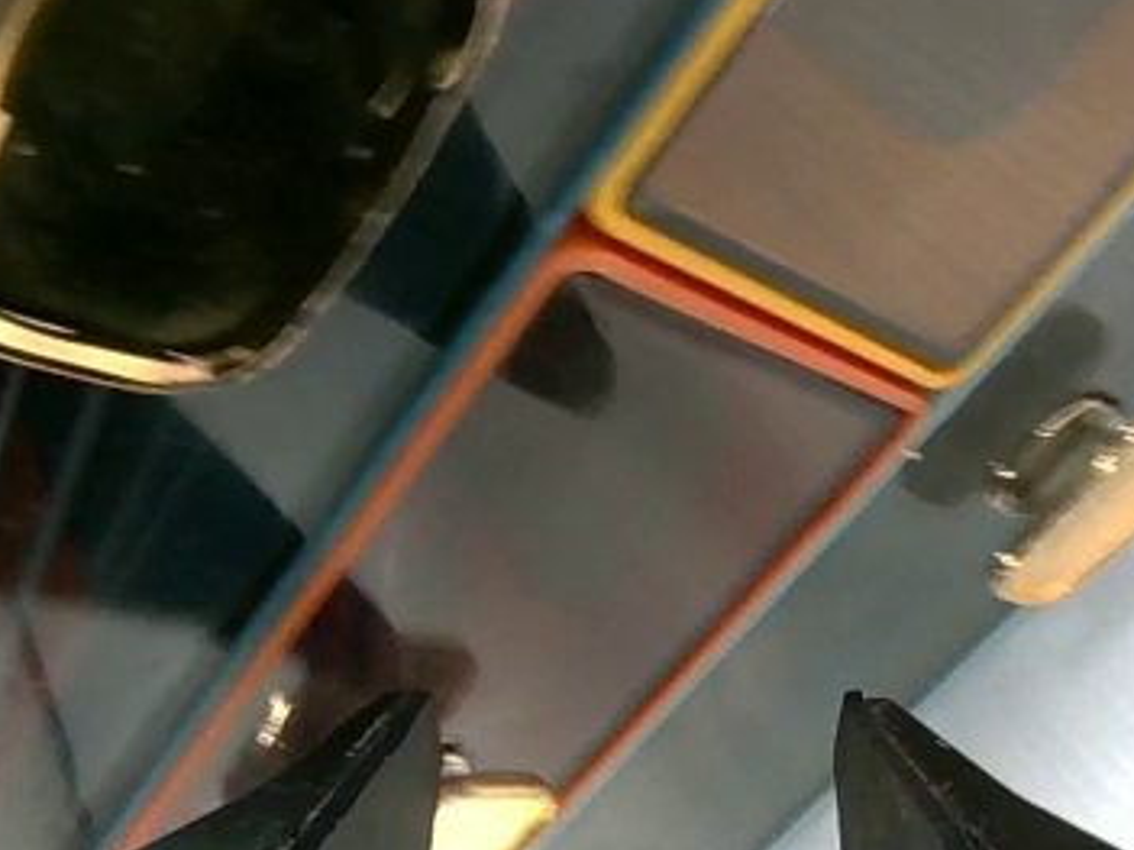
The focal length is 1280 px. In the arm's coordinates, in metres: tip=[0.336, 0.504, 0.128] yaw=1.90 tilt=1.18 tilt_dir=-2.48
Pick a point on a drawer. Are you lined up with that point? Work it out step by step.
Drawer: pixel (547, 567)
Going straight down, the gripper lands at: (1022, 756)
Offset right in the image ≈ -0.003 m
Offset up in the image ≈ 0.017 m
Image right, in the arm's axes = (cos(yaw), sin(yaw)) = (cos(1.90), sin(1.90)) = (-0.323, 0.946)
Image up, in the arm's axes = (-sin(yaw), cos(yaw)) = (-0.946, -0.323)
Move = offset right × image right + offset up × image up = -0.003 × (-0.323, 0.946) + 0.017 × (-0.946, -0.323) = (-0.015, -0.008) m
New position = tip + move = (0.336, 0.504) + (-0.015, -0.008) = (0.321, 0.496) m
Distance to move = √((-0.015)² + (-0.008)²) = 0.017 m
Lined up (within 0.02 m)? 0.017 < 0.02, so yes
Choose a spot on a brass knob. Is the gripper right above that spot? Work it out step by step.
Brass knob: pixel (1090, 476)
Going straight down, the gripper lands at: (1022, 756)
Offset right in the image ≈ 0.034 m
Offset up in the image ≈ 0.037 m
Image right, in the arm's axes = (cos(yaw), sin(yaw)) = (cos(1.90), sin(1.90)) = (-0.323, 0.946)
Image up, in the arm's axes = (-sin(yaw), cos(yaw)) = (-0.946, -0.323)
Move = offset right × image right + offset up × image up = 0.034 × (-0.323, 0.946) + 0.037 × (-0.946, -0.323) = (-0.046, 0.020) m
New position = tip + move = (0.336, 0.504) + (-0.046, 0.020) = (0.290, 0.524) m
Distance to move = √((-0.046)² + 0.020²) = 0.050 m
Lined up (within 0.02 m)? 0.050 ≥ 0.02, so no
